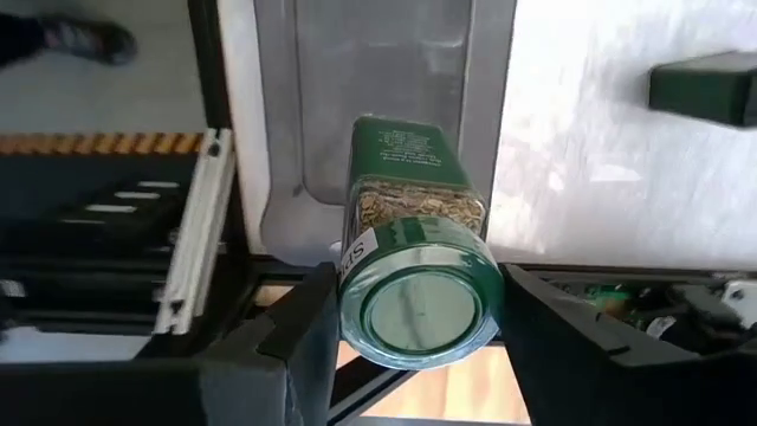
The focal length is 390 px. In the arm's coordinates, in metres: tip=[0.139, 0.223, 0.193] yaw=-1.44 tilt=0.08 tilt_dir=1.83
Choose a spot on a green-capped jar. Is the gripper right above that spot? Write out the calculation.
Green-capped jar: at (416, 284)
Going straight down, the gripper lands at: (420, 281)
Offset right in the image ≈ -0.002 m
Offset up in the image ≈ 0.008 m
Image right, in the arm's axes = (cos(yaw), sin(yaw)) = (cos(-1.44), sin(-1.44)) = (0.130, -0.991)
Image up, in the arm's axes = (-sin(yaw), cos(yaw)) = (0.991, 0.130)
Move = offset right × image right + offset up × image up = -0.002 × (0.130, -0.991) + 0.008 × (0.991, 0.130) = (0.008, 0.003) m
Target = tip + move = (0.139, 0.223) + (0.008, 0.003) = (0.147, 0.226) m
Distance to move = √(0.008² + 0.003²) = 0.009 m
Lined up (within 0.02 m)? 0.009 < 0.02, so yes
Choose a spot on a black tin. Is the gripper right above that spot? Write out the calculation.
Black tin: at (710, 85)
Going straight down, the gripper lands at: (420, 281)
Offset right in the image ≈ 0.164 m
Offset up in the image ≈ 0.048 m
Image right, in the arm's axes = (cos(yaw), sin(yaw)) = (cos(-1.44), sin(-1.44)) = (0.130, -0.991)
Image up, in the arm's axes = (-sin(yaw), cos(yaw)) = (0.991, 0.130)
Move = offset right × image right + offset up × image up = 0.164 × (0.130, -0.991) + 0.048 × (0.991, 0.130) = (0.069, -0.156) m
Target = tip + move = (0.139, 0.223) + (0.069, -0.156) = (0.208, 0.067) m
Distance to move = √(0.069² + (-0.156)²) = 0.171 m
Lined up (within 0.02 m)? 0.171 ≥ 0.02, so no
